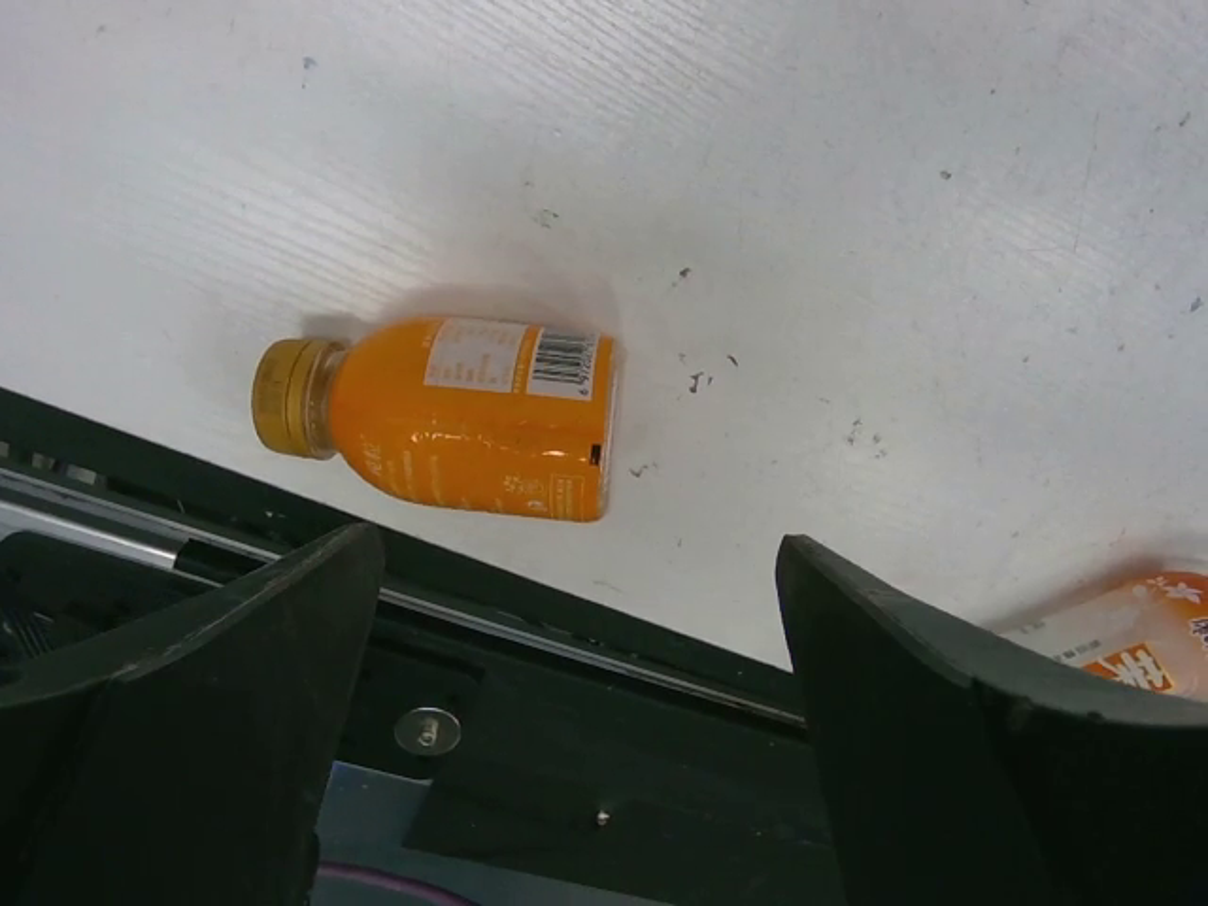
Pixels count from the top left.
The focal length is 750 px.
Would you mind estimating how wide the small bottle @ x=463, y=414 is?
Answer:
6.0 centimeters
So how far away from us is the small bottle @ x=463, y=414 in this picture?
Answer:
21.7 centimeters
